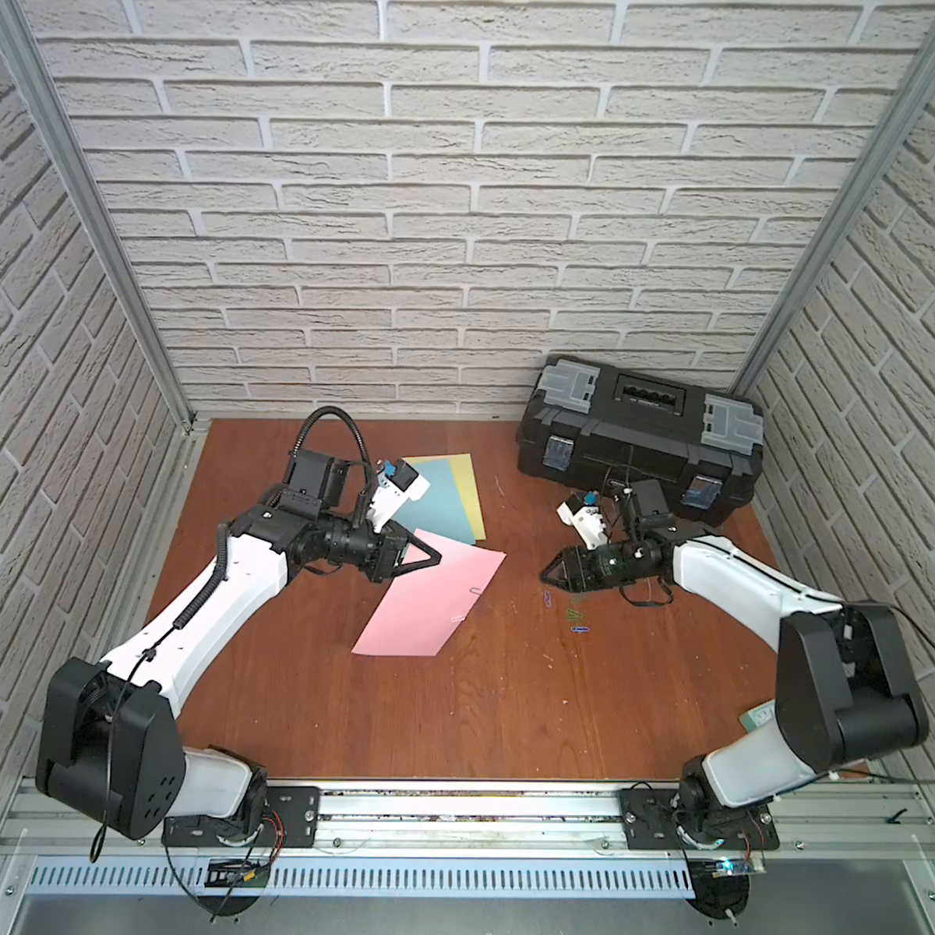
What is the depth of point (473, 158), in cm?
85.9
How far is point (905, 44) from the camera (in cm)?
74.6
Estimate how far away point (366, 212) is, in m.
0.93
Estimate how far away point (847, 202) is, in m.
0.88
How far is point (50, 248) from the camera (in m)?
0.82
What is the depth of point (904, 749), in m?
0.46
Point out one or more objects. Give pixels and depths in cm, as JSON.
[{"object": "black plastic toolbox", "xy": [707, 443], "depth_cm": 95.2}]
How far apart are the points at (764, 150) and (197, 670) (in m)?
1.03
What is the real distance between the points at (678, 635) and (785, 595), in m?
0.43
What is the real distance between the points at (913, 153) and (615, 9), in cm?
46.9
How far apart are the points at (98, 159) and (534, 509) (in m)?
0.92
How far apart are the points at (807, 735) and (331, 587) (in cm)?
70.3
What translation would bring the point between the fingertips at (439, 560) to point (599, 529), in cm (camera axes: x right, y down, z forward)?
24.1, -3.2, 9.4
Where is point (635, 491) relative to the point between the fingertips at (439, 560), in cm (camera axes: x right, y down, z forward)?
26.0, -9.2, 0.2
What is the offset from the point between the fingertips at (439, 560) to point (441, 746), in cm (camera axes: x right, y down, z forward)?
0.5, 28.0, 7.2
